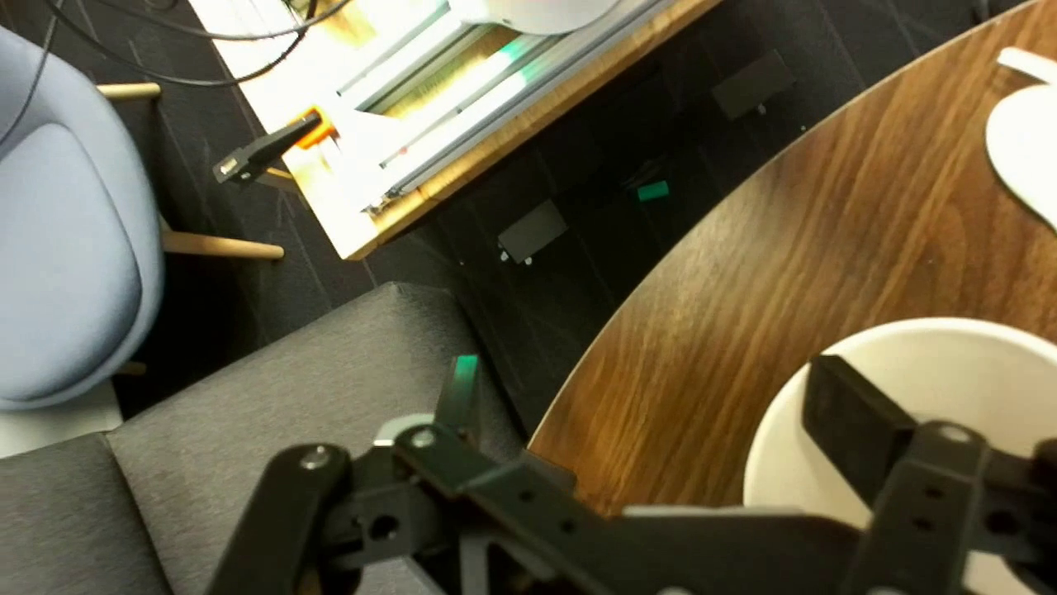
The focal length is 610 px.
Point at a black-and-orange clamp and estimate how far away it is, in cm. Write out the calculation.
Pixel: (240, 168)
Edges: (217, 181), (326, 117)
Size in the image = sqrt((326 - 217)^2 + (181 - 117)^2) = 126 px
Real size ≈ 10.7 cm
Depth = focal length * real size / size in the image = 610 * 10.7 / 126 = 51.8 cm
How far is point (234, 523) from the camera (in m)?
1.048
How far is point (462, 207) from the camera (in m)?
1.265
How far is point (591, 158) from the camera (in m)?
1.188
